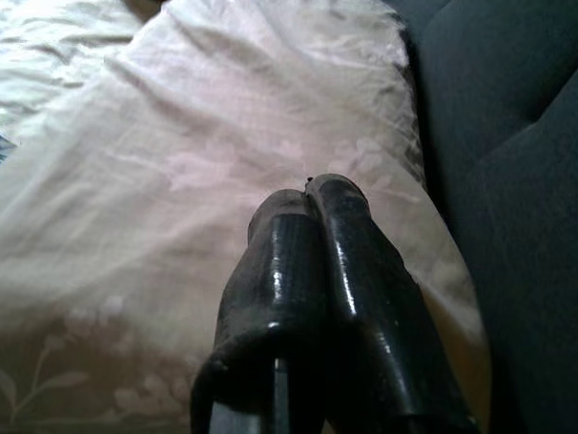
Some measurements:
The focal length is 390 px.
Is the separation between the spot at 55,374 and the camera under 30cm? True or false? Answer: True
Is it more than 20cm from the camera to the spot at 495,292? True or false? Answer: True
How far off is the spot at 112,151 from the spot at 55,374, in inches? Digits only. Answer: 6.3
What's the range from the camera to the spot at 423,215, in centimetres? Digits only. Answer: 25.9
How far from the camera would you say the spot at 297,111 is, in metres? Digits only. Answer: 0.330
